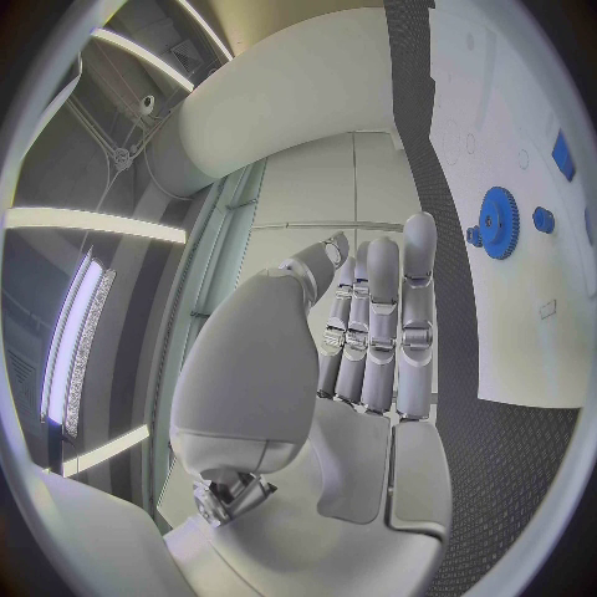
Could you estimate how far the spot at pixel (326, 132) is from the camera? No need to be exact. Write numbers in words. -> one hundred five centimetres
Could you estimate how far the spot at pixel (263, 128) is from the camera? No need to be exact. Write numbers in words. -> one hundred two centimetres
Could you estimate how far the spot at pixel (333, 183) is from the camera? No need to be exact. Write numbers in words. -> one hundred twenty centimetres
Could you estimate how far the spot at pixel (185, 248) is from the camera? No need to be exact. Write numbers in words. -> one hundred forty-four centimetres
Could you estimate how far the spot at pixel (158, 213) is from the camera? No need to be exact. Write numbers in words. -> one hundred thirty-eight centimetres
